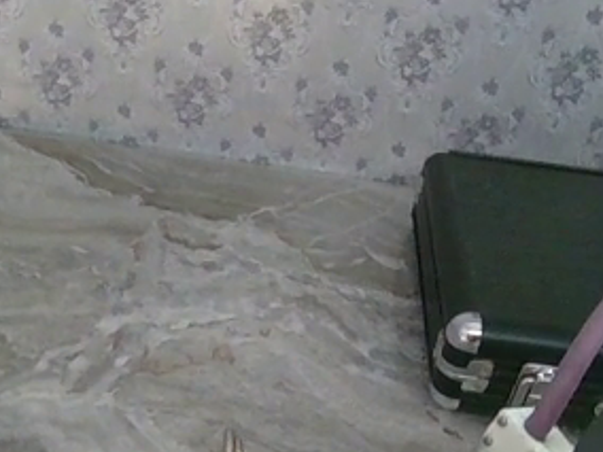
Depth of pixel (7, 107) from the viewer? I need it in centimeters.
71.1 cm
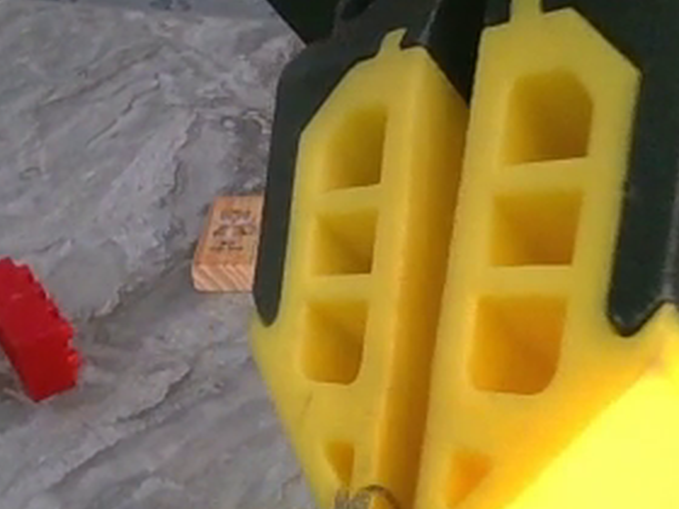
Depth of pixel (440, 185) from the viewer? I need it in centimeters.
11.2 cm
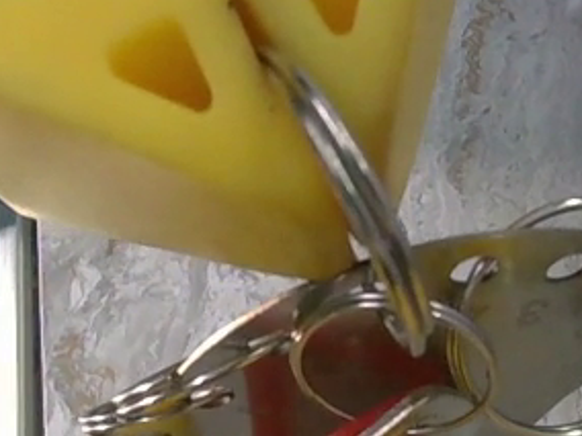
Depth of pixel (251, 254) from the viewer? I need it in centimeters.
6.2 cm
